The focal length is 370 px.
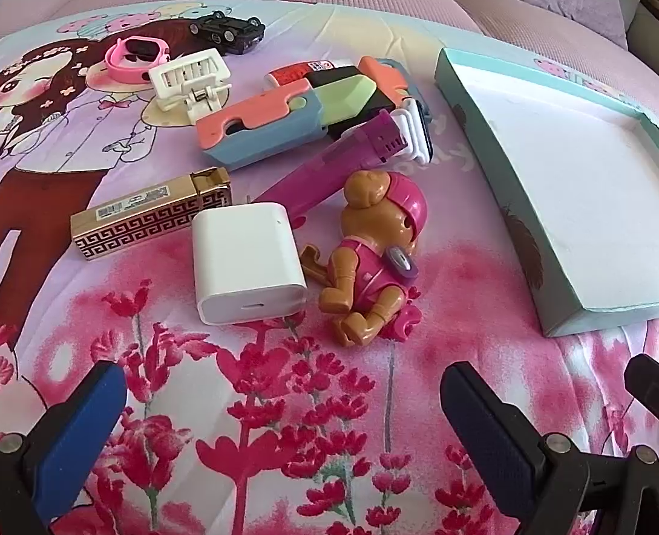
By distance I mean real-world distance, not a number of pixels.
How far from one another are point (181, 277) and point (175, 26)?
0.951 feet

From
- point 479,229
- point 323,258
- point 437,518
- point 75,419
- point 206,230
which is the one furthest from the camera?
point 479,229

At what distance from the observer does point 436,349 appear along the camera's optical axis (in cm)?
14.8

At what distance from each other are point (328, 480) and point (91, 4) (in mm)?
670

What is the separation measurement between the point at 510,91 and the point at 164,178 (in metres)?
0.294

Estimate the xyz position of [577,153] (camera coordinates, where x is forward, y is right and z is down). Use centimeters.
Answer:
(25.0, 21.1, -9.1)

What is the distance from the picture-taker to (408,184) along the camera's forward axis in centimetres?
15.6

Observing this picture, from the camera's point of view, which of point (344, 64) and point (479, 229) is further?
point (344, 64)

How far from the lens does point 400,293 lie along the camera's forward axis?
14.0cm

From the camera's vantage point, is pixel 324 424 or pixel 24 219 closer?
pixel 324 424

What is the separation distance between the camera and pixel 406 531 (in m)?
0.104

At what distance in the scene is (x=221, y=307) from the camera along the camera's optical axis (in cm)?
13.3

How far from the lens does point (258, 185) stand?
0.613ft

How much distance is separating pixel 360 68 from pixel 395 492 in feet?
0.862

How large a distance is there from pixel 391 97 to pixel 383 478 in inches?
8.41

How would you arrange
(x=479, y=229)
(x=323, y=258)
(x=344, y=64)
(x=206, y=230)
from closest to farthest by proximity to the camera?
(x=206, y=230)
(x=323, y=258)
(x=479, y=229)
(x=344, y=64)

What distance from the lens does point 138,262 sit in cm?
15.3

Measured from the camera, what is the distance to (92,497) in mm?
93

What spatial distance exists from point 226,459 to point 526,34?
2.260 ft

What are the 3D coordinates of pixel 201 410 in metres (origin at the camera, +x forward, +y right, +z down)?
(0.121, -0.045, 0.052)

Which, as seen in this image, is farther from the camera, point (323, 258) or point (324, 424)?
point (323, 258)

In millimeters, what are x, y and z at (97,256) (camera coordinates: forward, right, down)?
(151, -109, -5)

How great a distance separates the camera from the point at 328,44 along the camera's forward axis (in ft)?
0.945
